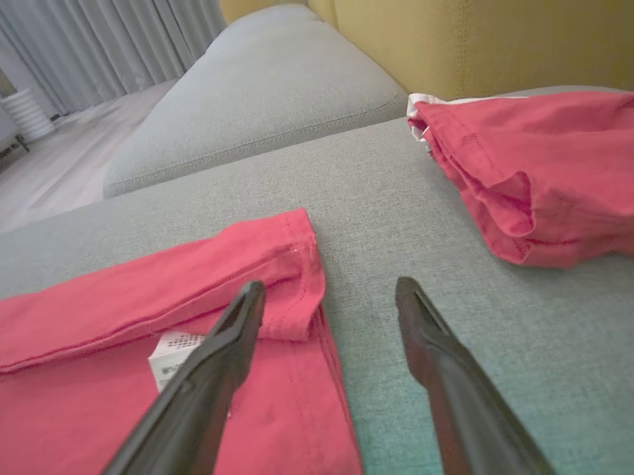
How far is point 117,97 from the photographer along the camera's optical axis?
3.381 meters

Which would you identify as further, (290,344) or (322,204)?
(322,204)

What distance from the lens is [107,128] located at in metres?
2.407

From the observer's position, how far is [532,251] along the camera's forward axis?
0.139 meters

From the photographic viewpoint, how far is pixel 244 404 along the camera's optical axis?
131 mm

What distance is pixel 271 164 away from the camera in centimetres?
32.9

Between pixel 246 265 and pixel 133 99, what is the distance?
11.810ft

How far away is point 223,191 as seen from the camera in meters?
0.299

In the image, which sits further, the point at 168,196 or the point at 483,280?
the point at 168,196

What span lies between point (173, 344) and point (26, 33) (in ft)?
14.024

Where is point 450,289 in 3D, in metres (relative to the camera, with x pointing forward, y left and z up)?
(0.158, -0.066, -0.026)

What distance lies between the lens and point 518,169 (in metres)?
0.149

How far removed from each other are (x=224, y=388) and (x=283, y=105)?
1.764ft

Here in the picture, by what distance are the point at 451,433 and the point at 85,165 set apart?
7.448 ft

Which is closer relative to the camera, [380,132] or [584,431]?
[584,431]

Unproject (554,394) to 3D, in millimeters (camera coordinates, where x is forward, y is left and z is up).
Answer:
(114, -90, -59)

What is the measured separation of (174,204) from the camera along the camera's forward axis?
301mm
